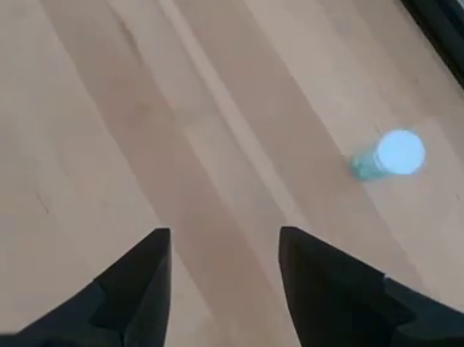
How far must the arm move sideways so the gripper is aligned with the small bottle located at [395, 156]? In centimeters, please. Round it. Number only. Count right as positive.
+10
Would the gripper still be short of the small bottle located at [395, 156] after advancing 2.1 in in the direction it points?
yes
